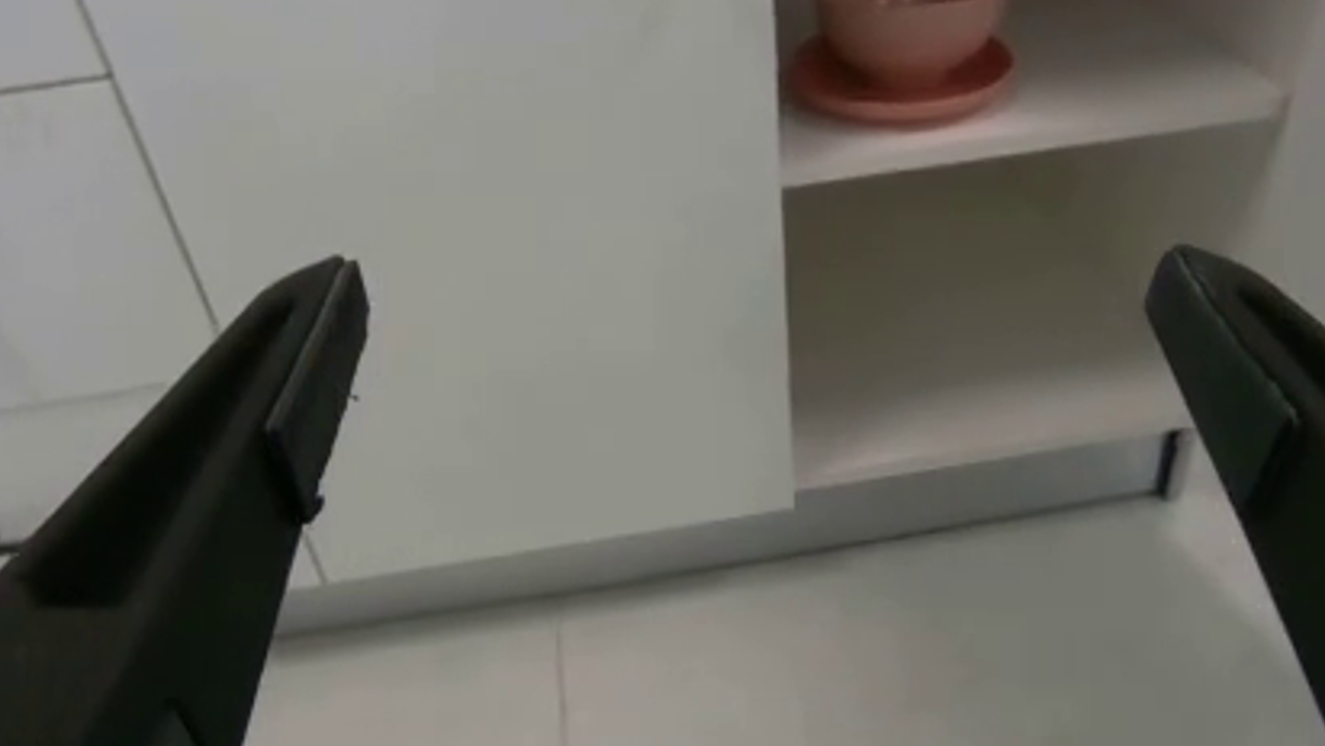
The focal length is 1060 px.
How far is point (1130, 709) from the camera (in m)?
0.839
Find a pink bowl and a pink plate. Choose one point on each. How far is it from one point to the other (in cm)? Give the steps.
Pink bowl: at (889, 17), depth ≈ 76.1 cm
Pink plate: at (824, 81), depth ≈ 80.8 cm
Difference in the image plane ≈ 5.3 cm
Depth difference = 80.8 - 76.1 = 4.7 cm
Straight-line distance = √(difference in the image plane² + depth difference²) = √(5.3² + 4.7²) = 7.1 cm
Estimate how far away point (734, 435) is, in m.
0.839
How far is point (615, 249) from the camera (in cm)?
73.1
